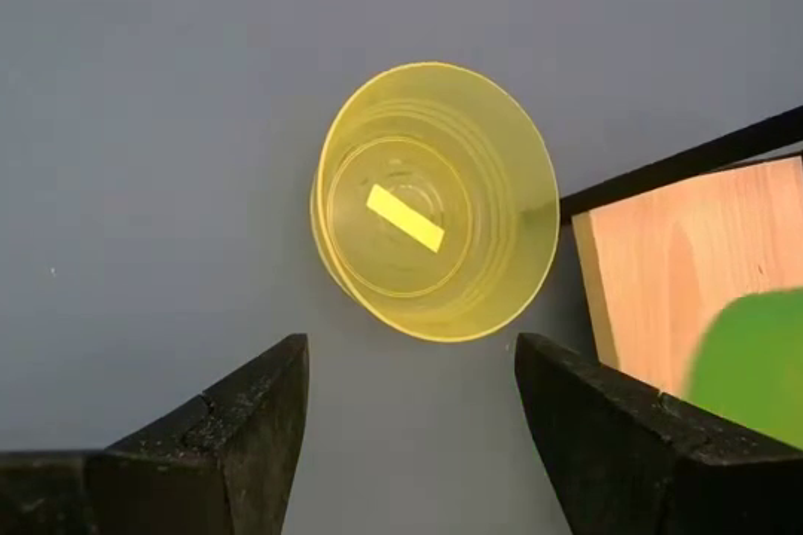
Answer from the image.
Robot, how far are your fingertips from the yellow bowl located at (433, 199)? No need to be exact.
roughly 0.16 meters
